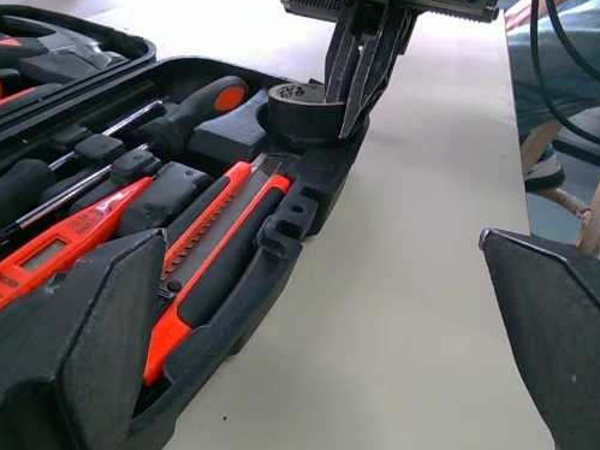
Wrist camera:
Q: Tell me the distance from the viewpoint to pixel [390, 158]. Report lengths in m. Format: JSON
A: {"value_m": 0.304}
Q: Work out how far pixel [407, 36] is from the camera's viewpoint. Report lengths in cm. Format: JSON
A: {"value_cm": 25.3}
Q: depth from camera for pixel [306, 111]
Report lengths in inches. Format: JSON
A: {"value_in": 9.5}
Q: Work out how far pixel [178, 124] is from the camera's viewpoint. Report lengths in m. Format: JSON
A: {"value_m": 0.244}
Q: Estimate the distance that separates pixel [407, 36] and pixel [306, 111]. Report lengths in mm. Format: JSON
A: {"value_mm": 70}
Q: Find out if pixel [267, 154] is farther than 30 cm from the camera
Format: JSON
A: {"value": false}
